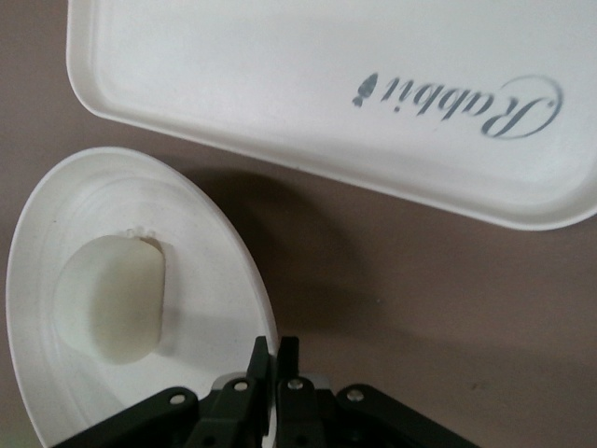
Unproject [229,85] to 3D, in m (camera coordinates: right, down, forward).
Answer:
(-0.040, -0.079, 0.203)

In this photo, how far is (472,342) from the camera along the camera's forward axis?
18.0 cm

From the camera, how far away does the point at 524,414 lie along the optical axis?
17.7cm

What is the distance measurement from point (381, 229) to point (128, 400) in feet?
0.595

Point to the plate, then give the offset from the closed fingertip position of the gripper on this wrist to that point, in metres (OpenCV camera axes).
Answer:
(209, 279), offset (-0.036, -0.032, 0.022)

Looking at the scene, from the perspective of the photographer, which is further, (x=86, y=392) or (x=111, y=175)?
(x=86, y=392)

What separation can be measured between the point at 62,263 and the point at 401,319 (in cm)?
19.9

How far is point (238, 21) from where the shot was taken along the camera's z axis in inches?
7.69

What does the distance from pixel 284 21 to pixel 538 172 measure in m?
0.142

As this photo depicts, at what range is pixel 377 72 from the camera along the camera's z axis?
17.3 centimetres

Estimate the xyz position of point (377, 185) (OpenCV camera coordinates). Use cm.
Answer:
(3.8, -2.0, 17.9)

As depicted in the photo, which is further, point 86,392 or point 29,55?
point 29,55

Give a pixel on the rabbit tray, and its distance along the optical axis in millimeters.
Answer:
[326,103], 184 millimeters

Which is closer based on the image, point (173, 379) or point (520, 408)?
point (520, 408)

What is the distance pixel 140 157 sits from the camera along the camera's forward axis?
6.39 inches

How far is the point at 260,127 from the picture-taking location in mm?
199

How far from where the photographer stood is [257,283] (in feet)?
0.489

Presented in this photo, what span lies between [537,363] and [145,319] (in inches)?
7.68

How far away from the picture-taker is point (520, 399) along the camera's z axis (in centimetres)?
17.6

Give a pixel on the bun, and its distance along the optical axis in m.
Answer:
(113, 299), 0.170 m
